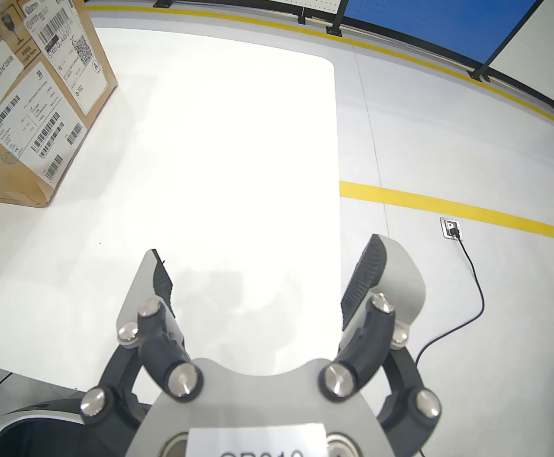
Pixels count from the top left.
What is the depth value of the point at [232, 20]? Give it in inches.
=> About 65.2 in.
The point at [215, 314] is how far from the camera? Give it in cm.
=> About 22.0 cm.
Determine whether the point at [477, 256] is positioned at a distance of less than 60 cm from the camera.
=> No.
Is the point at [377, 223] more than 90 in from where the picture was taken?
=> No.
